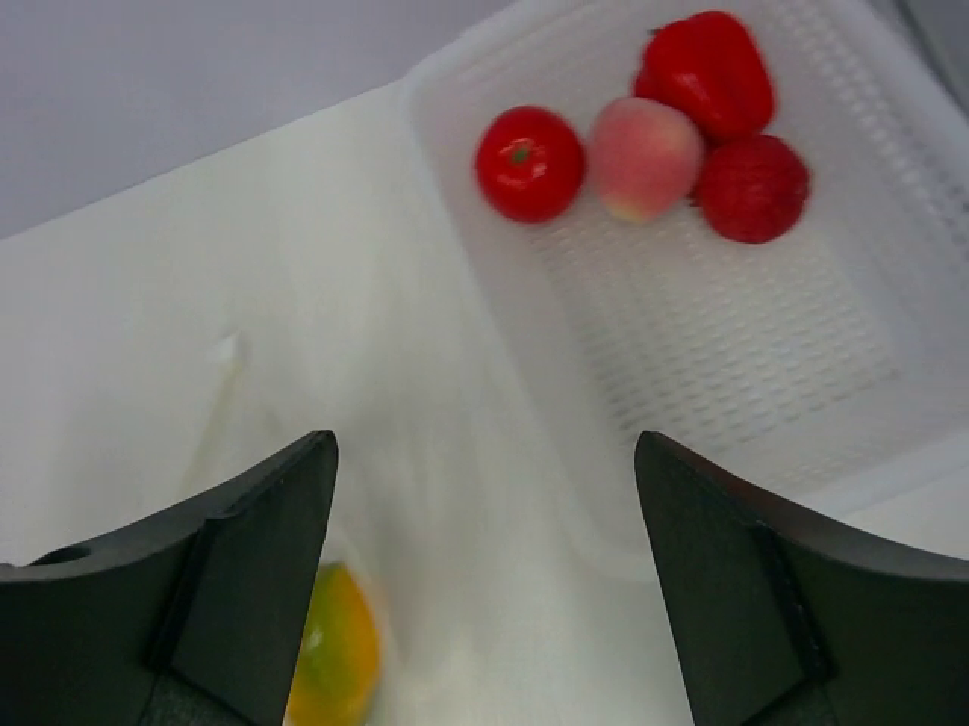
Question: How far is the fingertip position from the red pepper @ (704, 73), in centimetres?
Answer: 33.2 centimetres

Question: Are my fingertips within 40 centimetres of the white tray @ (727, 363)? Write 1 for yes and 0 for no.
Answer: 1

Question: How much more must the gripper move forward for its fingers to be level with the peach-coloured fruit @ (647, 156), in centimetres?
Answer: 25.1 centimetres

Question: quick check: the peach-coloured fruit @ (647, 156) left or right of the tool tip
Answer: Right

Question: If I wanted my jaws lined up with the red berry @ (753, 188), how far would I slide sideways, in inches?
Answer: Right: 6.2 inches

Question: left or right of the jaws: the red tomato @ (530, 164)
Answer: Right

